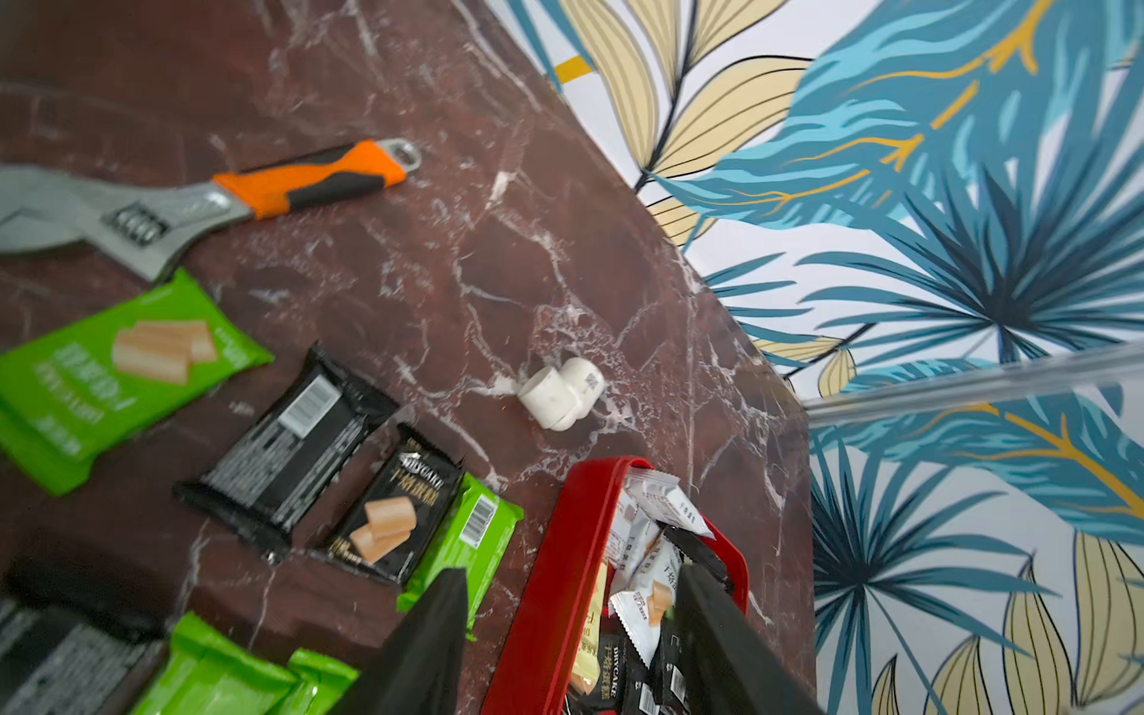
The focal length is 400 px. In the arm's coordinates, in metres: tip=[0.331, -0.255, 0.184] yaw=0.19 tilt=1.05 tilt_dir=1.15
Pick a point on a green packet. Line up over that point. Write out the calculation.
Green packet: at (471, 542)
Going straight down, the gripper lands at: (351, 540)
Error right in the picture ≈ 0.067 m
Error up in the picture ≈ -0.006 m
Picture right, in the arm's axes = (cos(yaw), sin(yaw)) = (cos(0.19), sin(0.19)) = (0.982, 0.189)
Picture up, in the arm's axes = (-sin(yaw), cos(yaw)) = (-0.189, 0.982)
Move = error right × picture right + error up × picture up = 0.067 × (0.982, 0.189) + (-0.006) × (-0.189, 0.982) = (0.067, 0.007) m
New position = tip + move = (0.331, -0.255) + (0.067, 0.007) = (0.398, -0.248) m
Length of the move = √(0.067² + 0.007²) = 0.067 m
Lined up before moving (within 0.02 m)? 0.067 ≥ 0.02, so no
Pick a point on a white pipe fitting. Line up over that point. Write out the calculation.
White pipe fitting: at (562, 393)
Going straight down, the gripper lands at: (351, 540)
Error right in the picture ≈ 0.122 m
Error up in the picture ≈ 0.085 m
Picture right, in the arm's axes = (cos(yaw), sin(yaw)) = (cos(0.19), sin(0.19)) = (0.982, 0.189)
Picture up, in the arm's axes = (-sin(yaw), cos(yaw)) = (-0.189, 0.982)
Move = error right × picture right + error up × picture up = 0.122 × (0.982, 0.189) + 0.085 × (-0.189, 0.982) = (0.104, 0.107) m
New position = tip + move = (0.331, -0.255) + (0.104, 0.107) = (0.435, -0.148) m
Length of the move = √(0.104² + 0.107²) = 0.149 m
Lined up before moving (within 0.02 m)? 0.149 ≥ 0.02, so no
